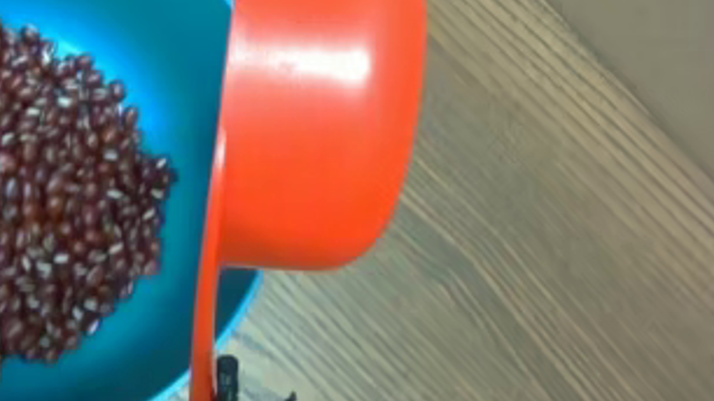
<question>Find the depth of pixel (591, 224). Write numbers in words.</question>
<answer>forty-one centimetres</answer>
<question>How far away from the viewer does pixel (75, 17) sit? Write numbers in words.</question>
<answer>twenty-six centimetres</answer>
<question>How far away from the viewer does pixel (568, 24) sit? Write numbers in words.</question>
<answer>forty-four centimetres</answer>
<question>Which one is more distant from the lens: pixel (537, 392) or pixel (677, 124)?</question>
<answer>pixel (677, 124)</answer>
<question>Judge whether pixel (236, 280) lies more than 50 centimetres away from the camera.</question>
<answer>no</answer>
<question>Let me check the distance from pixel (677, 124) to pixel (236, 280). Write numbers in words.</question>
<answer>thirty-two centimetres</answer>
